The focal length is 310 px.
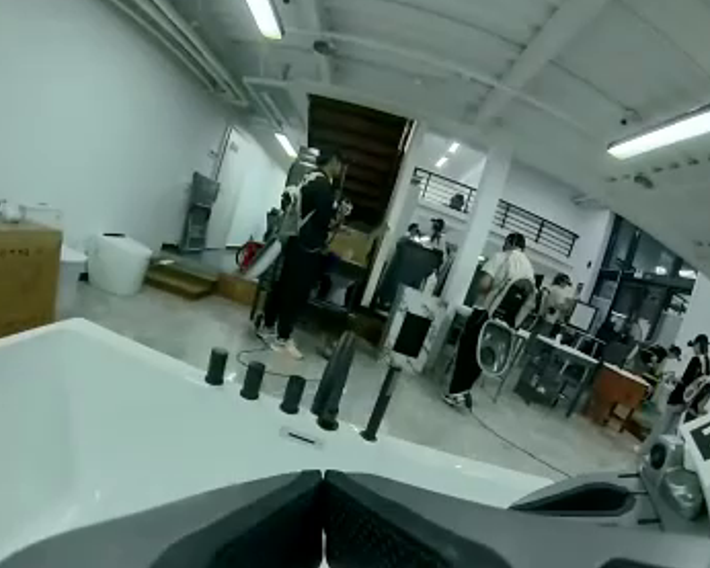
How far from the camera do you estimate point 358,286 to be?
368.3cm

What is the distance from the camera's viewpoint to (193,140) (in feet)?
11.751

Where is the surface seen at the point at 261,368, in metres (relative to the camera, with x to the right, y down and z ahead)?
(-0.216, 0.195, 0.677)

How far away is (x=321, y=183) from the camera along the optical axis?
7.723 ft

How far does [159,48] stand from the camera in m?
2.407

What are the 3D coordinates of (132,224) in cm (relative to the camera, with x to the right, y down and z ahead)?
(-241.6, -71.4, 289.0)

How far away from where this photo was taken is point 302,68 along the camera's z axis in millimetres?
3229

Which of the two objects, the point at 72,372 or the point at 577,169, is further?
the point at 577,169

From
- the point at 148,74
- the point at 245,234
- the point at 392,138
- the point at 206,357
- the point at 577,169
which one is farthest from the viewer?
the point at 245,234

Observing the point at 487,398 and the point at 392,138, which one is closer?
the point at 487,398

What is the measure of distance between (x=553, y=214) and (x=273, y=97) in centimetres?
642.0

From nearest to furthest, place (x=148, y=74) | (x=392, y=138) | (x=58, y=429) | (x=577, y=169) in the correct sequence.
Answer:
1. (x=58, y=429)
2. (x=148, y=74)
3. (x=577, y=169)
4. (x=392, y=138)

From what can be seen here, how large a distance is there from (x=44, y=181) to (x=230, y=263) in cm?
258.5

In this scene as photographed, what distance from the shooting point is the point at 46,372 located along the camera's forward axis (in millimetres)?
541

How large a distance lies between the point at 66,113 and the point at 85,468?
2.683m

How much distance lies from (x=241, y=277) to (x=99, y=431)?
9.762 feet

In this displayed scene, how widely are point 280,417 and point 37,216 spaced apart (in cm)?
242.3

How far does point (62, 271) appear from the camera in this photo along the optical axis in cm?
160.2

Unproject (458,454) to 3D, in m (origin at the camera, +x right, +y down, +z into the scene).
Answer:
(0.705, 1.098, 1.824)

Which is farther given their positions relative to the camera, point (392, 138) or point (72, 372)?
point (392, 138)

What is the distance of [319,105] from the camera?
12.197 feet

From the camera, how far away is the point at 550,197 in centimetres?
670.5

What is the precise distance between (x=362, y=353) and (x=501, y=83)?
9.018 feet
